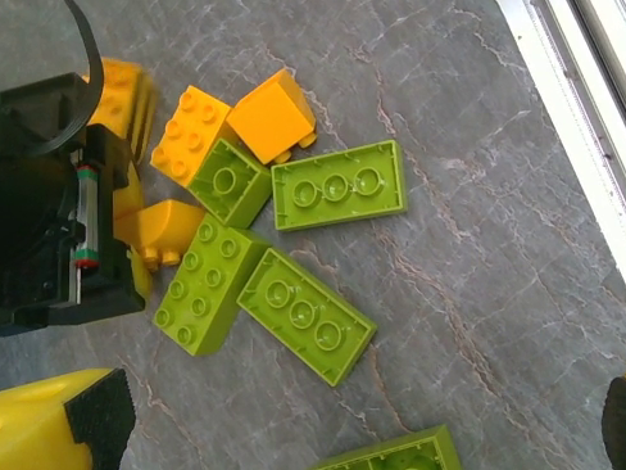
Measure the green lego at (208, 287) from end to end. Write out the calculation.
True size: about 6.3 cm
Opposite edges: (181, 345), (237, 230)
Size in the image = sqrt((237 - 181)^2 + (345 - 230)^2) = 128 px
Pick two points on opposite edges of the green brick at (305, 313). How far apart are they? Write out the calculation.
True size: about 3.3 cm
Opposite edges: (283, 342), (326, 287)
Size in the image = sqrt((326 - 283)^2 + (342 - 287)^2) = 70 px
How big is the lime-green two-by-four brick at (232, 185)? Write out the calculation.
True size: about 3.6 cm
Opposite edges: (203, 165), (261, 206)
Size in the image = sqrt((261 - 203)^2 + (206 - 165)^2) = 71 px
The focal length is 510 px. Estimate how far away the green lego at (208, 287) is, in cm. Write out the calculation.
Depth = focal length * true size / size in the image = 510 * 6.3 / 128 = 25.1 cm
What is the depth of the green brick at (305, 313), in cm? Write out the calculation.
Depth = focal length * true size / size in the image = 510 * 3.3 / 70 = 24.0 cm
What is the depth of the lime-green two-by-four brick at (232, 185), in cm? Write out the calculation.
Depth = focal length * true size / size in the image = 510 * 3.6 / 71 = 25.9 cm
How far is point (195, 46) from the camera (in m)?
0.294
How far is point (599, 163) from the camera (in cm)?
20.6
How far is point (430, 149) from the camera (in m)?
0.232
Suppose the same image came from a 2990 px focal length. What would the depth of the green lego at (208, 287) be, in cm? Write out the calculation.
Depth = focal length * true size / size in the image = 2990 * 6.3 / 128 = 147.2 cm
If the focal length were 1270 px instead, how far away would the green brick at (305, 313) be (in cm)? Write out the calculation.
Depth = focal length * true size / size in the image = 1270 * 3.3 / 70 = 59.9 cm
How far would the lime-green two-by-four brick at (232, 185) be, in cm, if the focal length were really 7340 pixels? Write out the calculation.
Depth = focal length * true size / size in the image = 7340 * 3.6 / 71 = 372.2 cm
